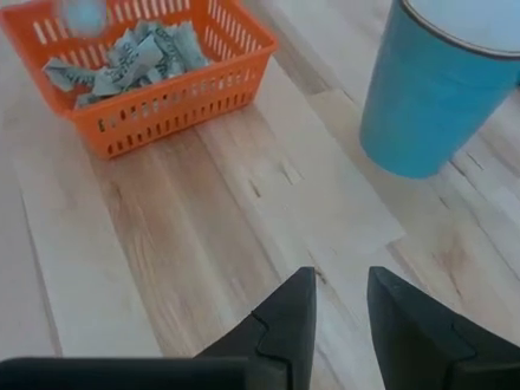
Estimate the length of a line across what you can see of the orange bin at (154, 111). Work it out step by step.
Actual span ≈ 14.3 cm
Edge pixels: (33, 79), (260, 79)
Apparent span = 260 - 33 = 227 px
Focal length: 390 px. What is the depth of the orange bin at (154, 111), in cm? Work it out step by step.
Depth = focal length × actual span / apparent span = 390 × 14.3 / 227 = 24.6 cm
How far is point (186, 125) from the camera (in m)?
0.285
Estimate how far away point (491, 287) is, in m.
0.258
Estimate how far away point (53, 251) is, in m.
0.224
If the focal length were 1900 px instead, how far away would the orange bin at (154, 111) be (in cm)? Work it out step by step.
Depth = focal length × actual span / apparent span = 1900 × 14.3 / 227 = 119.7 cm
